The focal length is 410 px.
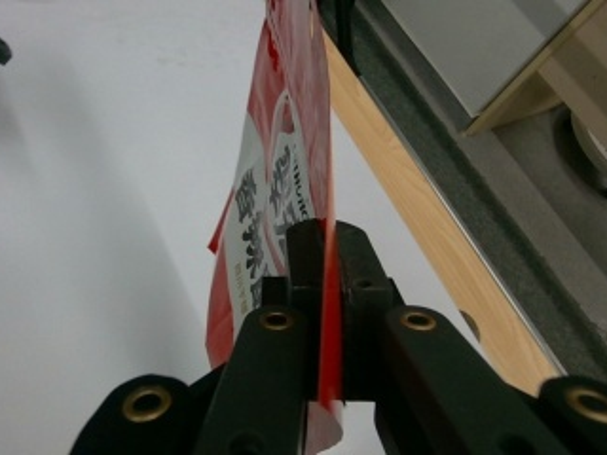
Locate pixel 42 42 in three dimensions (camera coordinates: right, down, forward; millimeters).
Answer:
(-288, -204, 439)

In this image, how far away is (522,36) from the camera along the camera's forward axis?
128.0 cm

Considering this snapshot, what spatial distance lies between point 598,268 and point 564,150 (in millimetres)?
520

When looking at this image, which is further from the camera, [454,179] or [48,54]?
[454,179]

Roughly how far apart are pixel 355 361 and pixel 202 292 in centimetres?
31.0

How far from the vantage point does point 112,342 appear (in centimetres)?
32.5

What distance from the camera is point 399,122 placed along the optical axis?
4.911 ft

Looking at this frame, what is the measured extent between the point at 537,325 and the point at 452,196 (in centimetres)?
47.1

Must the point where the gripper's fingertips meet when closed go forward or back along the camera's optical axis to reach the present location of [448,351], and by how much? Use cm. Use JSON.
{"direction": "back", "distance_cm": 4.9}

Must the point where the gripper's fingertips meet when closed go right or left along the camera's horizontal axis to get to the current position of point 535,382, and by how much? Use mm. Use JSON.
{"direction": "right", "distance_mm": 249}

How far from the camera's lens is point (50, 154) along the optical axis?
15.08 inches

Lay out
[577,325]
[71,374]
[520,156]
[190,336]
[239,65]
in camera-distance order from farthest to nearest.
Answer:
[520,156], [577,325], [239,65], [190,336], [71,374]

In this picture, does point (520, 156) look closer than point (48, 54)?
No

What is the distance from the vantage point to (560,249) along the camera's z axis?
1440mm

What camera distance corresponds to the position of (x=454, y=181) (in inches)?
56.77

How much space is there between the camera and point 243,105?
48.6 cm

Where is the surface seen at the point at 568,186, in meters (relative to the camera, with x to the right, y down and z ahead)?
(1.008, -0.156, 1.608)

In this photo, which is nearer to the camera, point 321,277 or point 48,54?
point 321,277

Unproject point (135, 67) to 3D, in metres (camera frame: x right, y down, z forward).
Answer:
(-0.193, -0.184, 0.463)

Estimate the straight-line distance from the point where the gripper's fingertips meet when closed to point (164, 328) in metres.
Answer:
0.27

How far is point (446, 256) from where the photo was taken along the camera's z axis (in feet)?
1.64

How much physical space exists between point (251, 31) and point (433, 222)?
349 millimetres

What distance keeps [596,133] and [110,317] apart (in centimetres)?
139.5

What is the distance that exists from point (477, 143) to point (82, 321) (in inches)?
60.88

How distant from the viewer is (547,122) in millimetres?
1765

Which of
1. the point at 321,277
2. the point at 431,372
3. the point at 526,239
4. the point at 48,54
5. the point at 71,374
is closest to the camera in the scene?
the point at 431,372

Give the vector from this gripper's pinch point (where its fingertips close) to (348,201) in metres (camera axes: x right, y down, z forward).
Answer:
(0.046, -0.035, 0.355)
